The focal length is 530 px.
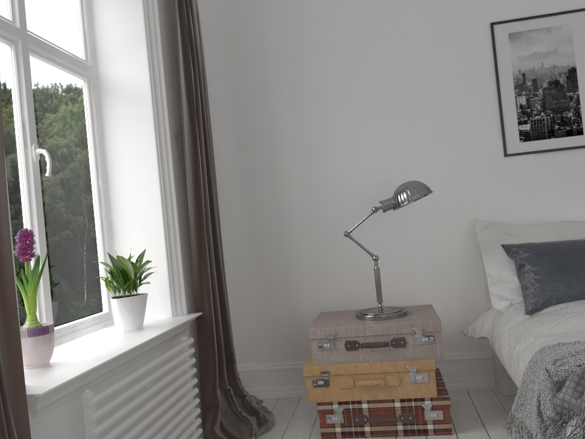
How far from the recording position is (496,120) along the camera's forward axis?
3.21 meters

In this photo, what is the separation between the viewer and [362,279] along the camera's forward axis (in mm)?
3340

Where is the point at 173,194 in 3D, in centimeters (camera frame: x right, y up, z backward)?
(-61, 13, -275)

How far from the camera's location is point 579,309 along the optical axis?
2378 mm

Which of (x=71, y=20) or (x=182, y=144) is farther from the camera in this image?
(x=182, y=144)

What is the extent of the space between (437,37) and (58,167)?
2.29 meters

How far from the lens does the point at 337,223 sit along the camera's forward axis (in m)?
3.37

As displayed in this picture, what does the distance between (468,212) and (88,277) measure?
2.17 meters

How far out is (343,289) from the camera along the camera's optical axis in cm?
336

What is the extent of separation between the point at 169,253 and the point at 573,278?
1.96 m

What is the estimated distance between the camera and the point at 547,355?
6.10 feet

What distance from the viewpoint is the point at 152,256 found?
2.69 m

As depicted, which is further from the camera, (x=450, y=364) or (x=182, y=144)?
(x=450, y=364)

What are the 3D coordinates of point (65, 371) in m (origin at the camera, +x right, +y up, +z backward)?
(-0.72, -0.48, -1.70)

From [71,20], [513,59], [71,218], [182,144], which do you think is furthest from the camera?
[513,59]

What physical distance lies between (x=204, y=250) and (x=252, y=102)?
3.78ft

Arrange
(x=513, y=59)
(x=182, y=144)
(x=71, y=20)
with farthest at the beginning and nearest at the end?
1. (x=513, y=59)
2. (x=182, y=144)
3. (x=71, y=20)

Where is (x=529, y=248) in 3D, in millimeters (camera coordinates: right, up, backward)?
(1219, -149, -2744)

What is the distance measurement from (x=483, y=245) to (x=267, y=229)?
131 cm

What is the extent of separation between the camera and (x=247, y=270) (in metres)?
3.46

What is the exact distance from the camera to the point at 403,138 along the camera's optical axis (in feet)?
10.8

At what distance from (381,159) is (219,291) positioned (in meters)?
1.28
